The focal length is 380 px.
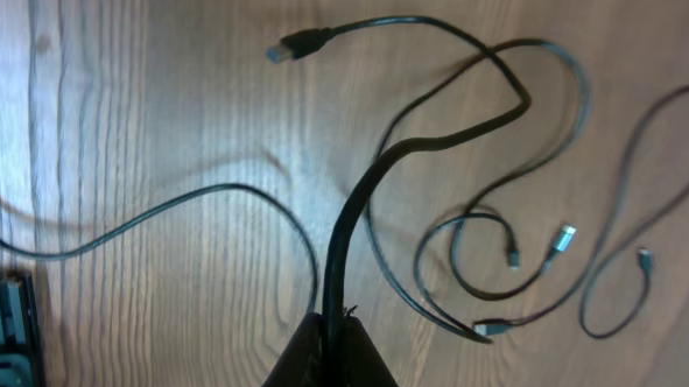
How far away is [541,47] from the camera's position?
33.7 centimetres

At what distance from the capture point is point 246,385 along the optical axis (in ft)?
1.213

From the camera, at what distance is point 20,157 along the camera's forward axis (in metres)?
0.258

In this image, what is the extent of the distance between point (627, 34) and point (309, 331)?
42.6 centimetres

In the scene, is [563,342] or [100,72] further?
[563,342]

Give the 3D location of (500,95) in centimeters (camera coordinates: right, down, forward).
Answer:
(13.9, -8.8, 34.1)

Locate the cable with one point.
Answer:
[338, 252]

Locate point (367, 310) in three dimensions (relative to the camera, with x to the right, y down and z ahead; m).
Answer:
(0.023, 0.118, 0.379)

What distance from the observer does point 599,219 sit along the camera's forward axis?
1.388 ft

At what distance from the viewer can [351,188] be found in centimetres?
33.1

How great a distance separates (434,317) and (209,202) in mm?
261

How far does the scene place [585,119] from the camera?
1.227 ft

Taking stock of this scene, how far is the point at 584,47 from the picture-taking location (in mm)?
349

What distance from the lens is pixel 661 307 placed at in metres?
0.505

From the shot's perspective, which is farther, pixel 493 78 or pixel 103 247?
pixel 493 78

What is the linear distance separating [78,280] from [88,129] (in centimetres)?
12.3

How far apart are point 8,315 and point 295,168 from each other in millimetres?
241
